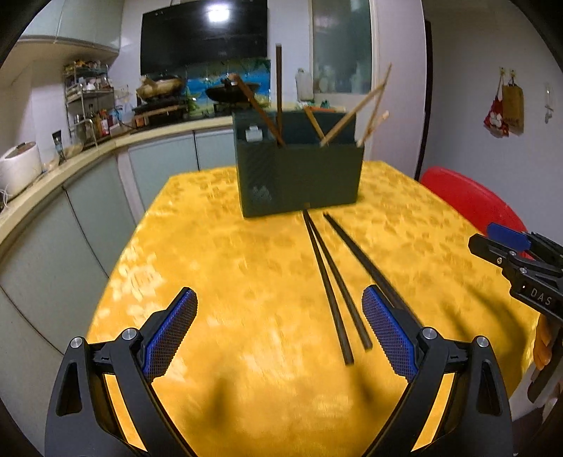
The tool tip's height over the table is 7.9 cm.
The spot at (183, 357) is 0.0 cm above the table.
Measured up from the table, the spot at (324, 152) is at 10.2 cm.
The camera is 18.2 cm above the table.
